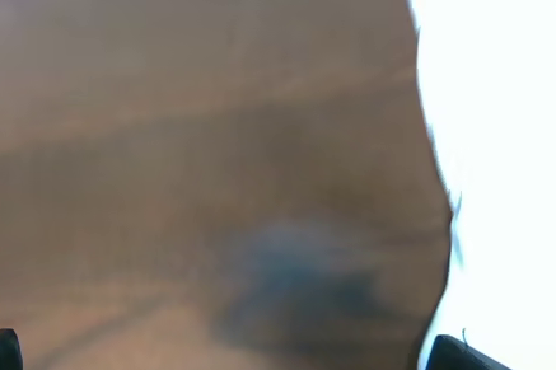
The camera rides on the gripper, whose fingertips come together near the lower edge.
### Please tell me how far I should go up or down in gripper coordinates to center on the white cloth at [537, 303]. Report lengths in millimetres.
Shift 89 mm down.

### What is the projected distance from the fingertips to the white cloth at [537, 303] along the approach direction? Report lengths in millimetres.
144 mm from the fingertips.

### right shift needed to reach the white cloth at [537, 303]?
Yes

